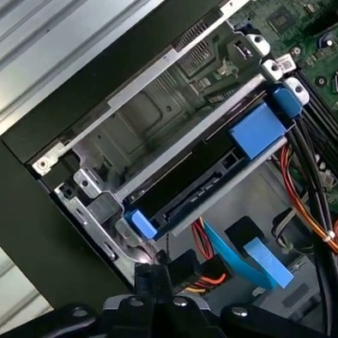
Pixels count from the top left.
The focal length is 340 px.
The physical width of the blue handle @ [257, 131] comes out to 0.026 m.
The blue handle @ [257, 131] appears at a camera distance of 0.188 m.
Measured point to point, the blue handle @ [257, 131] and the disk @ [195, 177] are 0.043 m apart.
